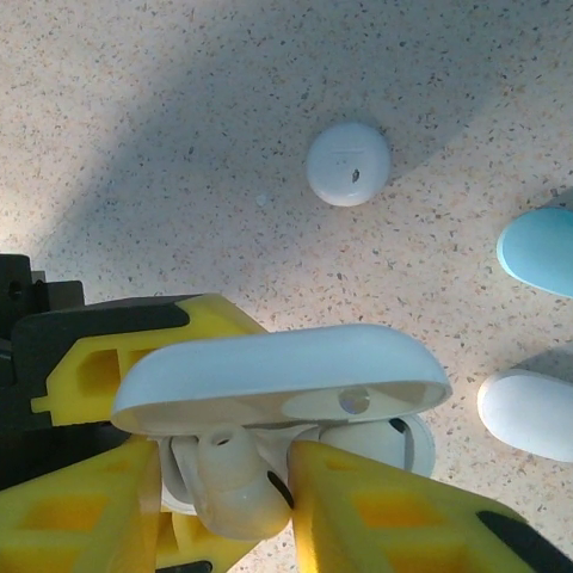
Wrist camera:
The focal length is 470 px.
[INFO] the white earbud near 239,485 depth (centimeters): 9
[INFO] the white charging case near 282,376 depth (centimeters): 8
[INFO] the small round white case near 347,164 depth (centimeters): 27
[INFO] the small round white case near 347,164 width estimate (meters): 0.05
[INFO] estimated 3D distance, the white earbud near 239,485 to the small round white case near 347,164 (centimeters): 23
